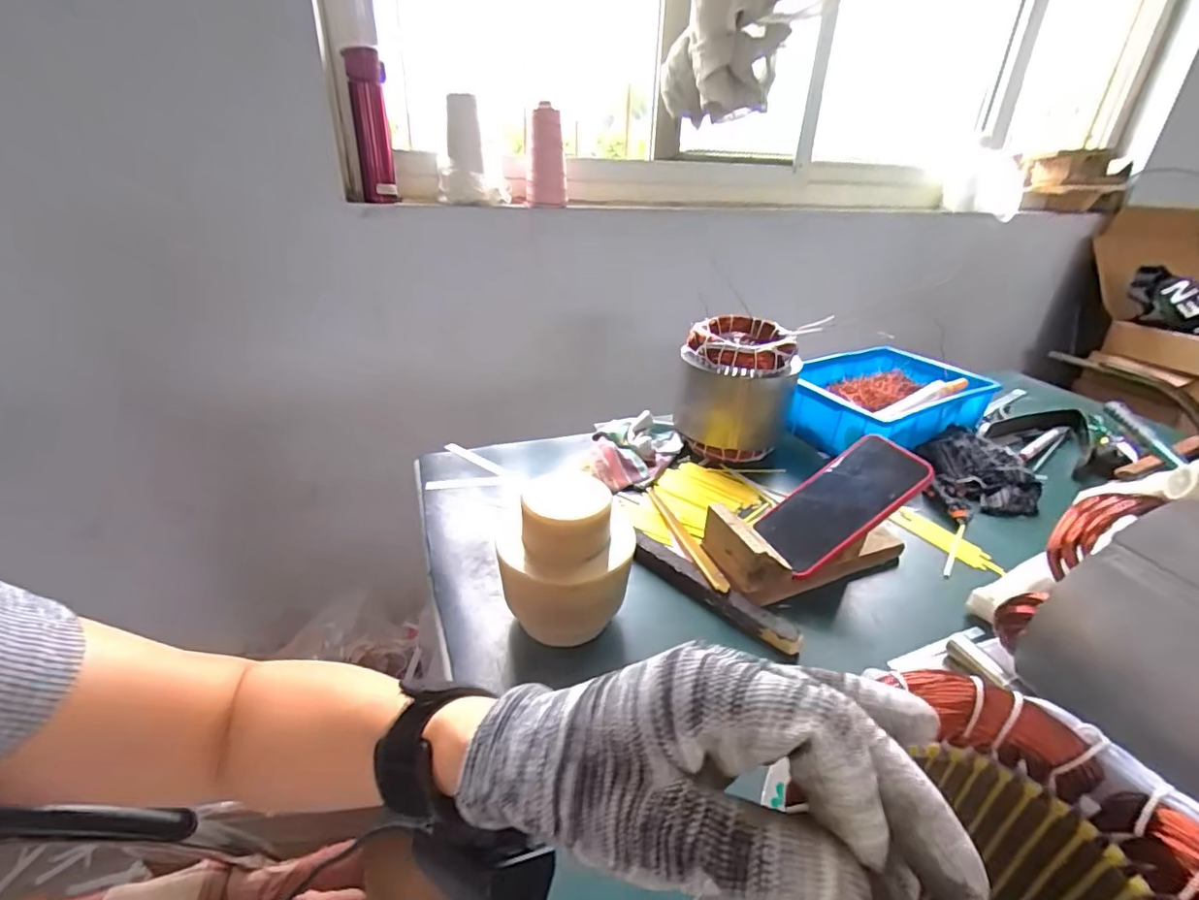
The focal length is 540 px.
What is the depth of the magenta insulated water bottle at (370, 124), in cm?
84.1
